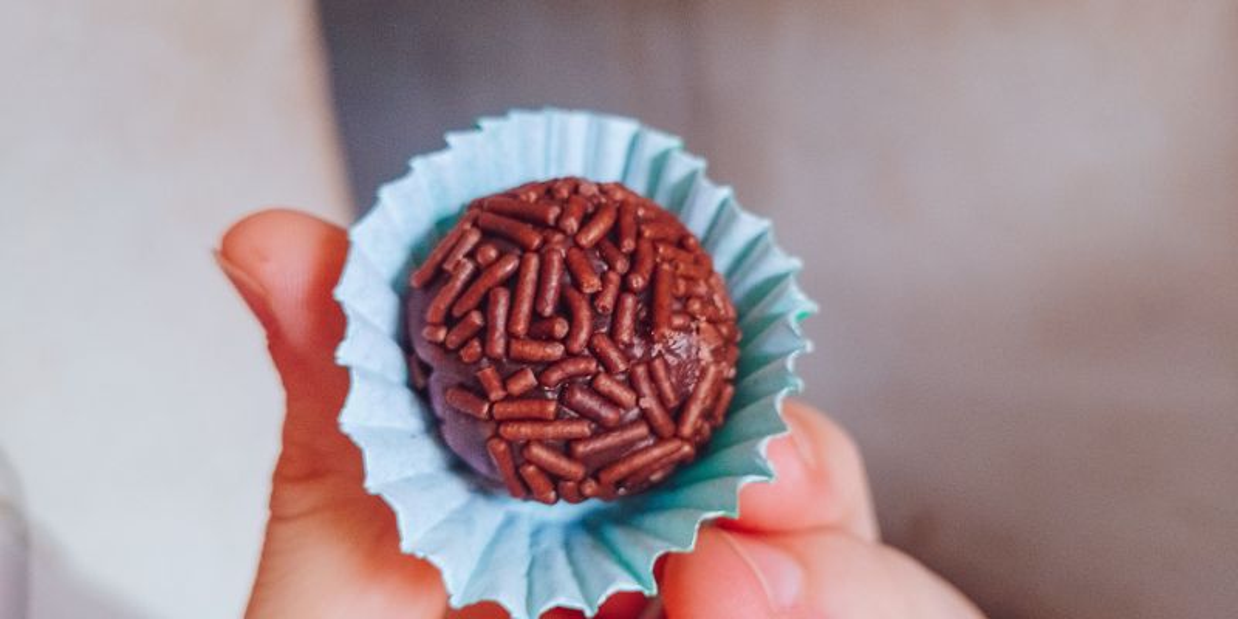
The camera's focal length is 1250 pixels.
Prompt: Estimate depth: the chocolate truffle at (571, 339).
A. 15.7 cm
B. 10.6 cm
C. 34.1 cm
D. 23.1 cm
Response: B. 10.6 cm

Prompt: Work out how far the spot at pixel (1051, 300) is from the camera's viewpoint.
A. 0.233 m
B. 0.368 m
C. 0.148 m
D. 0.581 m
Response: C. 0.148 m

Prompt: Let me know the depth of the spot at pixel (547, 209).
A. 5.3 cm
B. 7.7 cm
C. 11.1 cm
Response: C. 11.1 cm

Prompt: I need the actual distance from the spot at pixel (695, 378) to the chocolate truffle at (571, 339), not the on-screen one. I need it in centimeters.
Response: 1.3 cm

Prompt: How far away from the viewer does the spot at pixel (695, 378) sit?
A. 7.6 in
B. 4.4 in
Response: B. 4.4 in

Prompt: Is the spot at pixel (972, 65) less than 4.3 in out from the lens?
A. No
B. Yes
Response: A. No

